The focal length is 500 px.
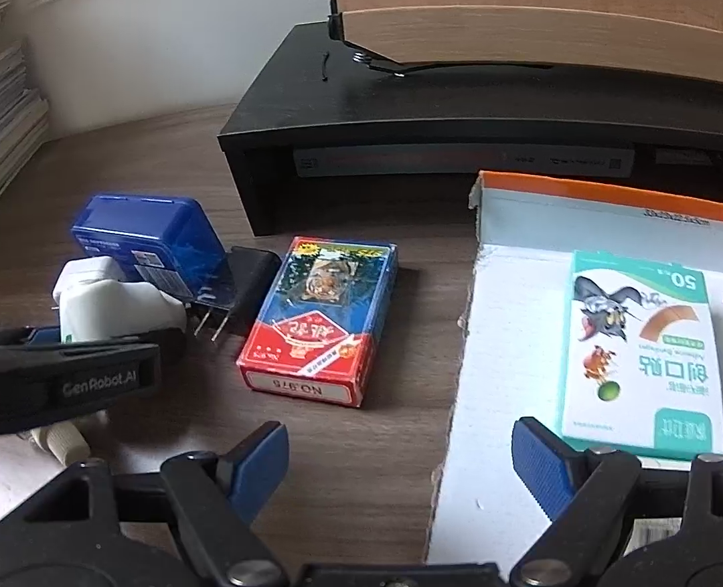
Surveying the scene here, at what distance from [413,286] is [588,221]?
0.335 feet

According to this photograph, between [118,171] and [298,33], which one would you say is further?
[118,171]

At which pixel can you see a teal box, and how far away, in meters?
[640, 355], 0.180 meters

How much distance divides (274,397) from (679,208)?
0.230 meters

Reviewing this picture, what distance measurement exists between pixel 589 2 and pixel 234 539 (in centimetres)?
31.6

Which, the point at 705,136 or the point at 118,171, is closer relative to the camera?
the point at 705,136

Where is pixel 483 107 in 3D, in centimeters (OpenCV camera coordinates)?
(6.3, -9.9, 24.5)

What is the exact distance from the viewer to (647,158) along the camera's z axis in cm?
30.6

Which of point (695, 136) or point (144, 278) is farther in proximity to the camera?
point (144, 278)

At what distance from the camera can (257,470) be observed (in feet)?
0.351

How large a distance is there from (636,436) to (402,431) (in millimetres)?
100

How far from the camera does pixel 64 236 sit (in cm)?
35.7

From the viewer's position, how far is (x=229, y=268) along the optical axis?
0.269 meters

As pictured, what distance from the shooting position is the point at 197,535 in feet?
0.212

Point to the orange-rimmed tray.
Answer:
[649,225]

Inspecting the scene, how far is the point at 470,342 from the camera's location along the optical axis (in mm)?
236

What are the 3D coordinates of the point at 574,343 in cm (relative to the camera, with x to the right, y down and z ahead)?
(8.6, 2.0, 19.0)

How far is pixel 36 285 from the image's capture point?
0.322m

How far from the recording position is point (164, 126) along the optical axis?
0.458 metres
